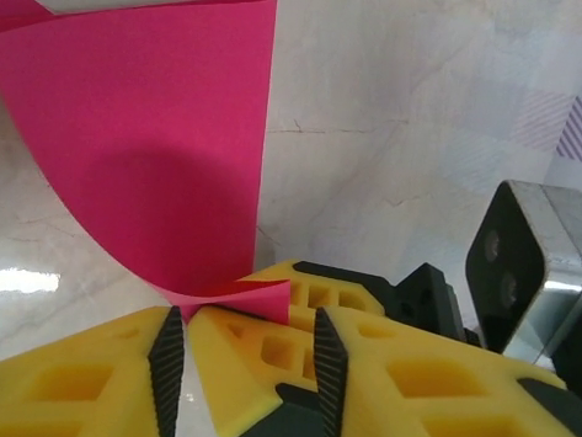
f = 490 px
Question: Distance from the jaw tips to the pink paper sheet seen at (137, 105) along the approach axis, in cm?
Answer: 5.2 cm

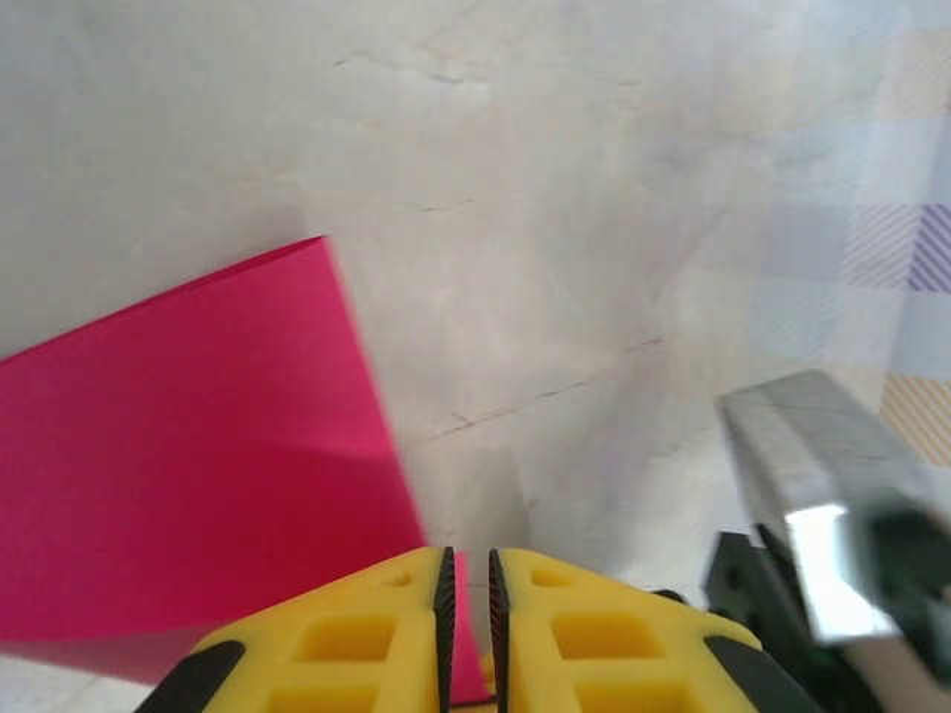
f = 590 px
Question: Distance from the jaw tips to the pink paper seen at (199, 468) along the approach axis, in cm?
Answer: 1.1 cm

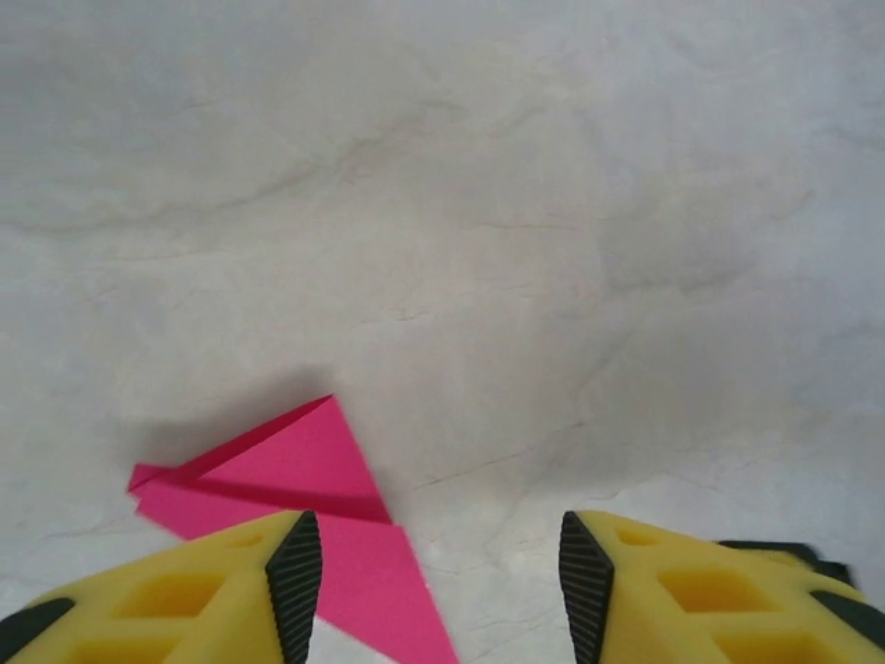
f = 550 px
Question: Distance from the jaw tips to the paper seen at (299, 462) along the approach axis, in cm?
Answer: 9.9 cm

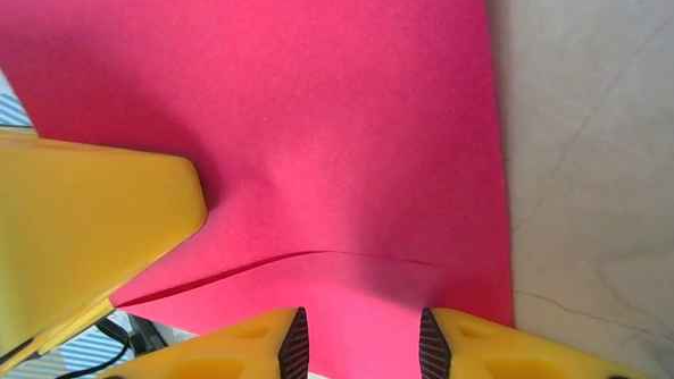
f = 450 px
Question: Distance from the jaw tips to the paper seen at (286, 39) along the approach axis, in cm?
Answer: 2.1 cm

